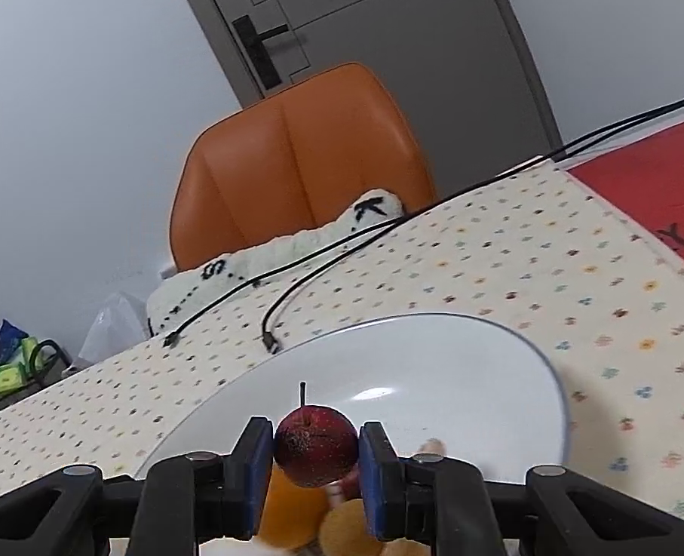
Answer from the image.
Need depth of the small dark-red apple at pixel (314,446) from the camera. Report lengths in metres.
0.13
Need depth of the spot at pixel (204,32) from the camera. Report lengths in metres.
1.55
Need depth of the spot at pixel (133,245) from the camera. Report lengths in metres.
1.79
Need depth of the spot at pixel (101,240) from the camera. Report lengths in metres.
1.78
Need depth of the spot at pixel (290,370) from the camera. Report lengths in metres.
0.30
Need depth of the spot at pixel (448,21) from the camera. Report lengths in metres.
1.58
